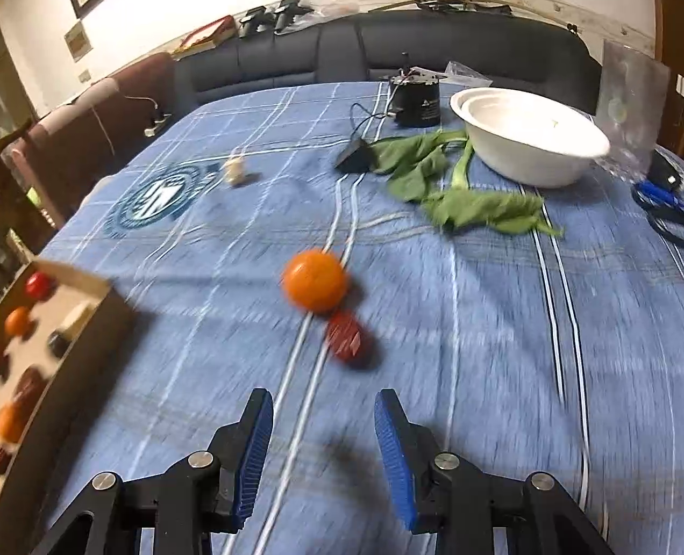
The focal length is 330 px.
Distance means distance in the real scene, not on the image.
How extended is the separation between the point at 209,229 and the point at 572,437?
0.285 metres

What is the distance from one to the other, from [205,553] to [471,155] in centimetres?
32.4

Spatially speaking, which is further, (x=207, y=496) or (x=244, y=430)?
(x=244, y=430)

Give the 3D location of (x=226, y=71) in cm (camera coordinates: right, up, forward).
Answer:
(-46.1, 88.5, 113.9)

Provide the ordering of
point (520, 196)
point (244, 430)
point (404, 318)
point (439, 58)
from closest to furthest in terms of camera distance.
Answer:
1. point (244, 430)
2. point (404, 318)
3. point (520, 196)
4. point (439, 58)

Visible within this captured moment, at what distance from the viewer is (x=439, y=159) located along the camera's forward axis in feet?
0.863

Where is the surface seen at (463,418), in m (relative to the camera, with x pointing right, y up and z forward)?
(0.057, -0.063, 0.134)

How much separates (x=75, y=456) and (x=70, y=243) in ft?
0.935

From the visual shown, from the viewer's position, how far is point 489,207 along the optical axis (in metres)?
0.207

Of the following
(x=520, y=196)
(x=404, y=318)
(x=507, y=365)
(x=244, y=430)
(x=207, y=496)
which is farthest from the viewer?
(x=520, y=196)

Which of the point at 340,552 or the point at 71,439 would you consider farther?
the point at 71,439

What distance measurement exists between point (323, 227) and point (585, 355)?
189mm

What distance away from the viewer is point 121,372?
0.175 meters

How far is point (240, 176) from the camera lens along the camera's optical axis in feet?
0.965

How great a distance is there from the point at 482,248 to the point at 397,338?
87 millimetres

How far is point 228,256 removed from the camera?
0.228m

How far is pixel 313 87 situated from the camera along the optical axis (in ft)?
1.576

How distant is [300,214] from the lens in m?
0.250

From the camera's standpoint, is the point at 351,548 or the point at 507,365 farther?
the point at 507,365

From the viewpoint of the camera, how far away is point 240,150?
1.190 ft

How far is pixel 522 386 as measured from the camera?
0.132 metres

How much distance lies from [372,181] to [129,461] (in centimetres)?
26.2

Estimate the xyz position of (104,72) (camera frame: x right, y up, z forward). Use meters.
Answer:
(-1.580, 1.489, 1.508)
